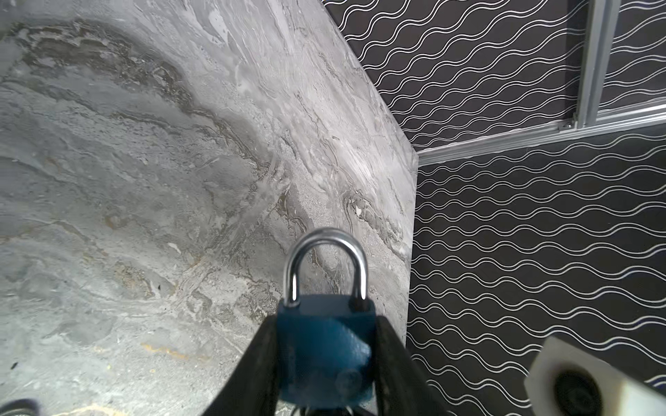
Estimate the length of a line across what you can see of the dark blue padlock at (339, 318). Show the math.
Real size ~ 3.5 cm
Opposite edges: (276, 318), (375, 318)
Size in pixels = 375 - 276 = 99 px
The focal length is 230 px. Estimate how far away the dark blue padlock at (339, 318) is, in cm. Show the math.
Distance from the camera = focal length * real size / size in pixels = 230 * 3.5 / 99 = 8.1 cm
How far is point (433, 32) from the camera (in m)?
0.494
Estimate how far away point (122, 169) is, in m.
0.202
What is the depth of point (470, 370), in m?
0.524
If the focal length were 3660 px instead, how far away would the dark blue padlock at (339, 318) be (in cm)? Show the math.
Distance from the camera = focal length * real size / size in pixels = 3660 * 3.5 / 99 = 129.4 cm
